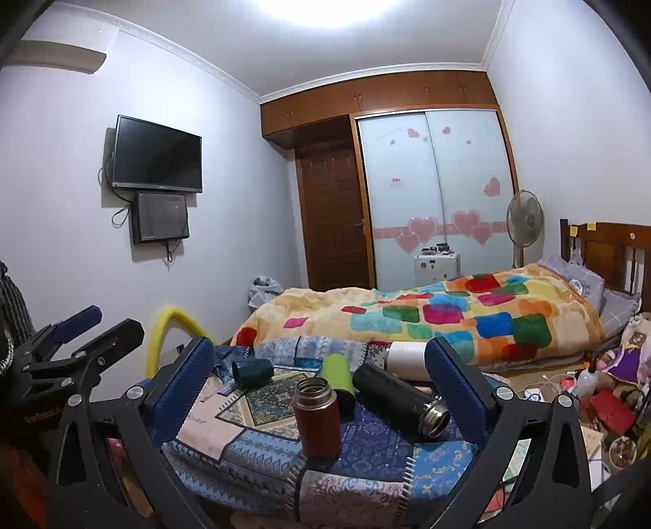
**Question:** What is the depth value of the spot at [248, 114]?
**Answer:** It's about 7 feet away.

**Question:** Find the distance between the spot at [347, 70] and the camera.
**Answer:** 6 feet or so.

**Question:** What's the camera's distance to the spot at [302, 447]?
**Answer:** About 1 foot.

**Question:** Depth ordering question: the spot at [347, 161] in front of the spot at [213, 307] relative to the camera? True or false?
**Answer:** False.

